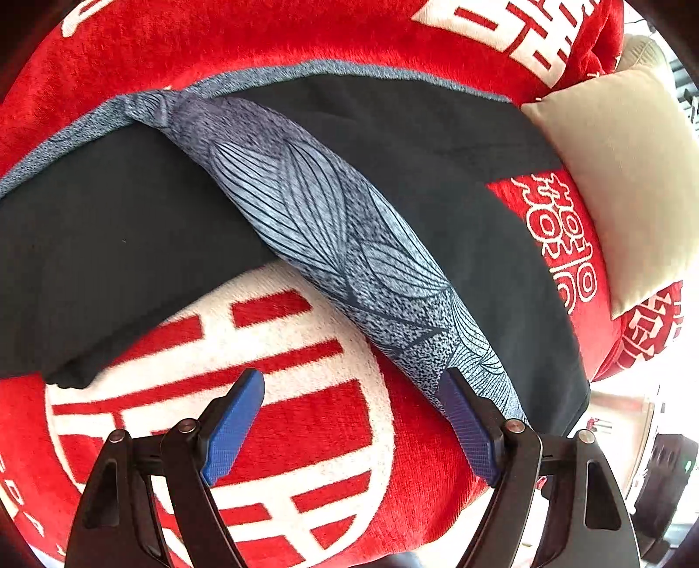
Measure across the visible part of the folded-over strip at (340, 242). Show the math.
True span ≈ 6.6 cm
Opposite edges: (306, 279), (383, 196)
Span in the image = √((383 - 306)² + (279 - 196)²) = 113 px
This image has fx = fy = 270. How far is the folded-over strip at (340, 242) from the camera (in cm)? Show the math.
Distance from the camera = focal length · true span / span in the image = 270 · 6.6 / 113 = 15.8 cm
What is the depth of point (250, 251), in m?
0.14
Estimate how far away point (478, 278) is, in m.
0.17
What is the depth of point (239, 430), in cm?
8.3
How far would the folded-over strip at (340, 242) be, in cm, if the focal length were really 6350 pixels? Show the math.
Distance from the camera = focal length · true span / span in the image = 6350 · 6.6 / 113 = 370.9 cm
